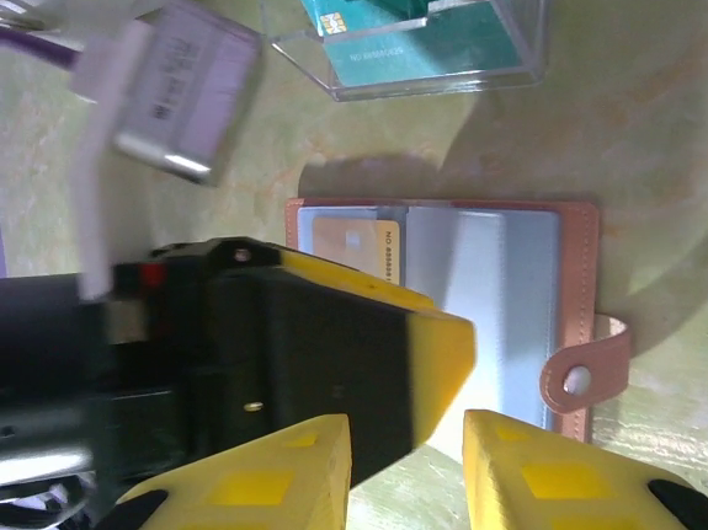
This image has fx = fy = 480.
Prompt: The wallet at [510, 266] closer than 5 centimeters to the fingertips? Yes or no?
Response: no

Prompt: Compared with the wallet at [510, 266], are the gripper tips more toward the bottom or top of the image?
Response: bottom

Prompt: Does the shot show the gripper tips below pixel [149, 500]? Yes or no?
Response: no

